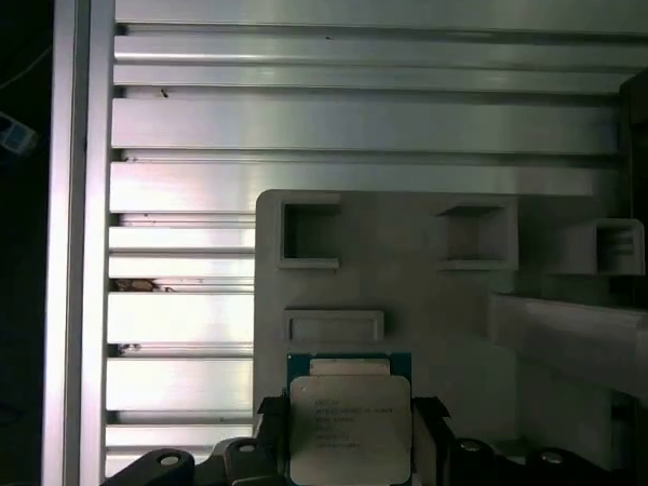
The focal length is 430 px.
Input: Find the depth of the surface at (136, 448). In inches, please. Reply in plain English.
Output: From the lens, the surface at (136, 448) is about 10.0 inches away.
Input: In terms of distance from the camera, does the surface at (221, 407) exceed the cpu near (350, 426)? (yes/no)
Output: yes
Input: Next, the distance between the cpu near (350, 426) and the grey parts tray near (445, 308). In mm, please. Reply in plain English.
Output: The cpu near (350, 426) and the grey parts tray near (445, 308) sit about 131 millimeters from each other.
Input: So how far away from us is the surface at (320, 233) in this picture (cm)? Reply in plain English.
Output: Seen from the camera, the surface at (320, 233) lies at a depth of 25.5 centimeters.
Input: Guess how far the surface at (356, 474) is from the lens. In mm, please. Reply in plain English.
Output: The camera is separated from the surface at (356, 474) by 143 millimeters.
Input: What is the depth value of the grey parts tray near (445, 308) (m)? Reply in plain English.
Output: From where the picture was taken, the grey parts tray near (445, 308) is about 0.255 meters away.
